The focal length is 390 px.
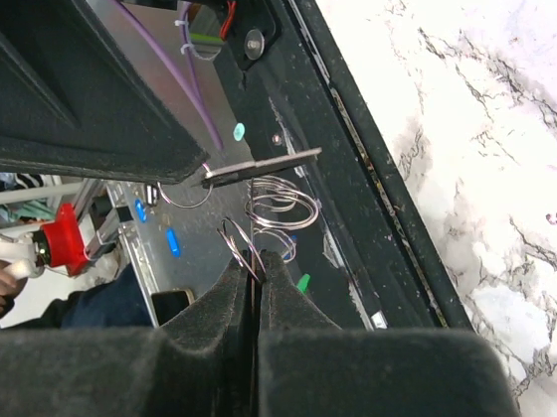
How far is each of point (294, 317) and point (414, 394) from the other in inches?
2.07

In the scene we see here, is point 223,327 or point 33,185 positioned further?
point 33,185

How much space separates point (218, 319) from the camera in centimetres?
8.0

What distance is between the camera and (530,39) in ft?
0.770

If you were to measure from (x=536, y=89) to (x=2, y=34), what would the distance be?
0.886 feet

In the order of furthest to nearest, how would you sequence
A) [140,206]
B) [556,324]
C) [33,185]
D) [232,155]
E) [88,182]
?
[33,185] > [88,182] > [140,206] > [232,155] > [556,324]

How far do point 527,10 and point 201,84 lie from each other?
1.185 feet

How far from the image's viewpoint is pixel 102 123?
0.109 metres

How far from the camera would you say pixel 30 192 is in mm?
1841

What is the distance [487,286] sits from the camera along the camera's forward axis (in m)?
0.282

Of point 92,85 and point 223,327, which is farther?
point 92,85

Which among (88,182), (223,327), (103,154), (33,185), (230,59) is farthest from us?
(33,185)

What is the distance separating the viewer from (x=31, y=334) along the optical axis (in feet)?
0.108

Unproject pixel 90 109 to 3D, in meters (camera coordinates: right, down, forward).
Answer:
(-0.053, -0.028, 0.108)

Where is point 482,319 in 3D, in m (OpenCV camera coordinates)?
(0.153, 0.083, 0.290)

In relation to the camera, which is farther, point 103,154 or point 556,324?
point 556,324

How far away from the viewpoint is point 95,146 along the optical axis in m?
0.108

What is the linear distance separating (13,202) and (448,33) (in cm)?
219.9

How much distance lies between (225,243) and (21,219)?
76.59 inches

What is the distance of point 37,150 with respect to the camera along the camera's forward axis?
101 mm

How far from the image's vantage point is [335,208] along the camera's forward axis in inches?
14.76

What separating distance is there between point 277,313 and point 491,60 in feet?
0.820

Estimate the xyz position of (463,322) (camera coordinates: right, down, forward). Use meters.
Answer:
(0.145, 0.089, 0.304)
